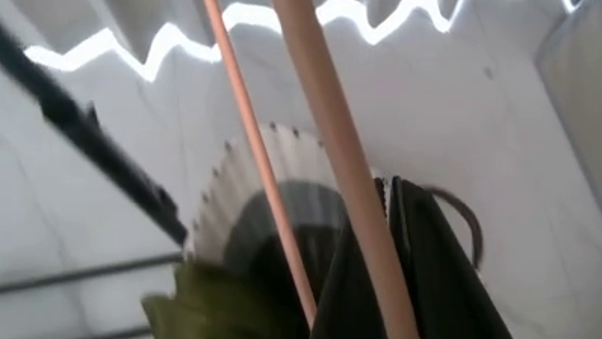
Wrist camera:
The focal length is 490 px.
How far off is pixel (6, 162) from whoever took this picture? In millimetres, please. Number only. 1187
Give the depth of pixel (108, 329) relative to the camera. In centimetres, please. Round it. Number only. 104
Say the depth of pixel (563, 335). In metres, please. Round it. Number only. 0.98
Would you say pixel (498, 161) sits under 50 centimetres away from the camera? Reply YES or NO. NO
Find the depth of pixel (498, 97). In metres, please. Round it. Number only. 1.20
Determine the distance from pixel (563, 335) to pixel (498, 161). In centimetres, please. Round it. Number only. 42
